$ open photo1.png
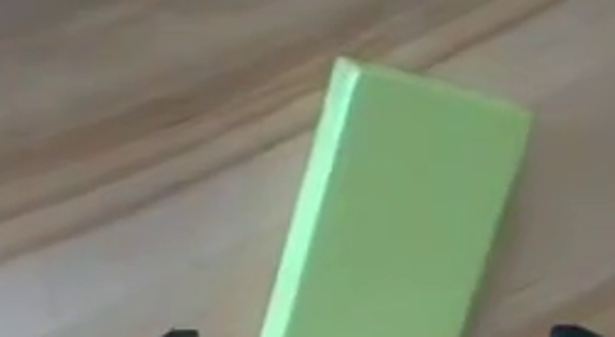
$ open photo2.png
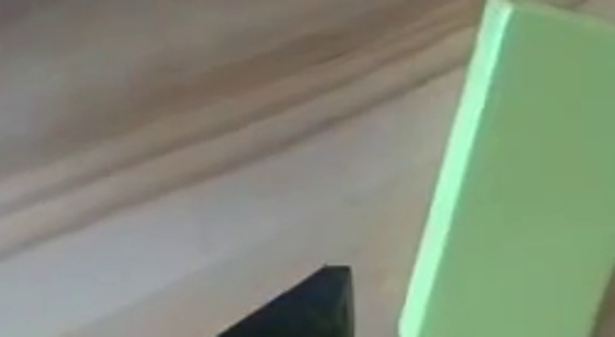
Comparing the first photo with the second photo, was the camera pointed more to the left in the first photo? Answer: no
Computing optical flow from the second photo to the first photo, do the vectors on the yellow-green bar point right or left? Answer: left
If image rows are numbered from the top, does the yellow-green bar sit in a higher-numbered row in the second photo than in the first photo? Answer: no
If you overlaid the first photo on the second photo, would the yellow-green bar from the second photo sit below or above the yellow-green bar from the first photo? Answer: above
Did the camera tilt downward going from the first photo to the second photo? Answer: yes
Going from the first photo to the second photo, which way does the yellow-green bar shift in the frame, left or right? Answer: right
